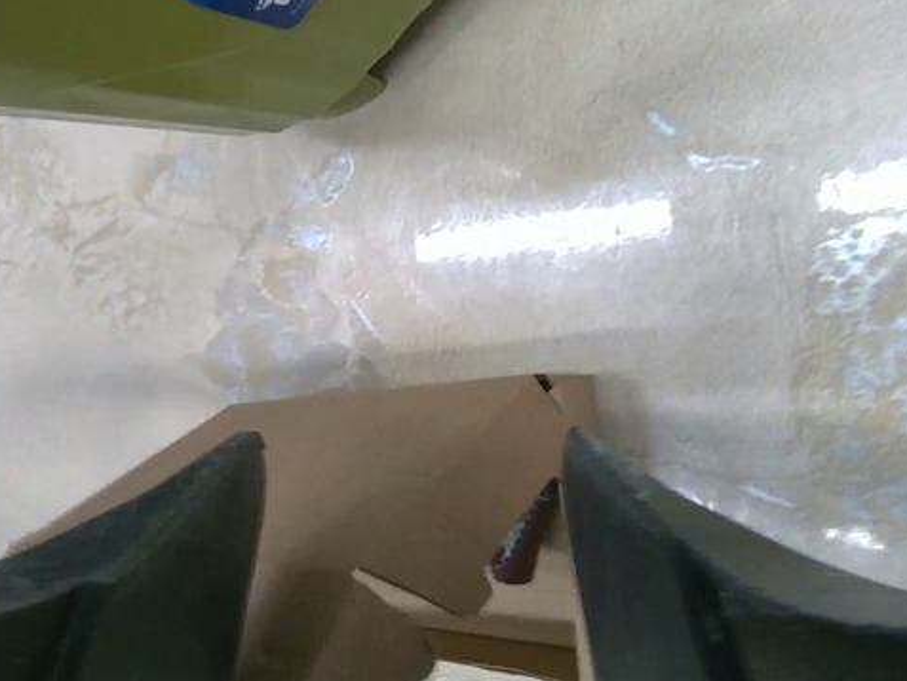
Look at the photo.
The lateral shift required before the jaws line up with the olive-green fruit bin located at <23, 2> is 6.9 centimeters to the left.
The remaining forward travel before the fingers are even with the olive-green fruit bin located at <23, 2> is 5.1 centimeters.
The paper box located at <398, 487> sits 1.7 centimeters from the gripper's fingertips.
